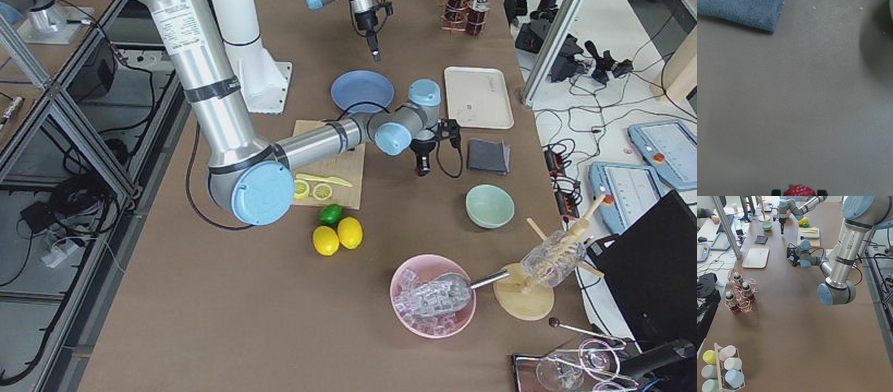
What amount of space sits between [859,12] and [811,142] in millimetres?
147

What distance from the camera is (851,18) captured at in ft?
0.679

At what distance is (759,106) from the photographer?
0.636 ft

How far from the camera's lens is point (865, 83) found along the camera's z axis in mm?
200

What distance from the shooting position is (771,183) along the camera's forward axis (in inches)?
7.31

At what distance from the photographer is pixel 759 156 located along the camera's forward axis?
188 mm

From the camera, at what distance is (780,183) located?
7.32 inches

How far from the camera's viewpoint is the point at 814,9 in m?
0.207

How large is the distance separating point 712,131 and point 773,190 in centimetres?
8.5

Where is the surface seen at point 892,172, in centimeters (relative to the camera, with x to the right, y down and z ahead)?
(9.4, 7.2, 19.0)

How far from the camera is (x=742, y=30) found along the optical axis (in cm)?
20.2

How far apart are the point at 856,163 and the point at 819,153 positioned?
3.7 cm

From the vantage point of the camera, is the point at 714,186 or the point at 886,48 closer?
the point at 714,186

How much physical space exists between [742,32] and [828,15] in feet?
0.312

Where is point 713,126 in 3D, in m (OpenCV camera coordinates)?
(-0.084, 0.030, 0.190)

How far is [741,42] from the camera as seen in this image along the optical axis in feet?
0.659

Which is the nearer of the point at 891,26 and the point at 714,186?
the point at 714,186

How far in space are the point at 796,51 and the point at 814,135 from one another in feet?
0.291

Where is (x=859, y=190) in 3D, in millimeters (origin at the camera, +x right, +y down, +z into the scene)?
(62, 90, 188)

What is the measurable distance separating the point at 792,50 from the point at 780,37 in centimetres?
2.0
